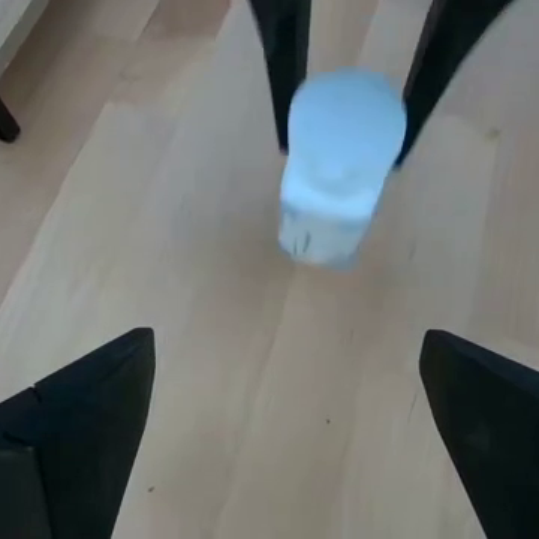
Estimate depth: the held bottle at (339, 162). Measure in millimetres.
158 mm
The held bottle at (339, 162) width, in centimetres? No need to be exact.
3 cm
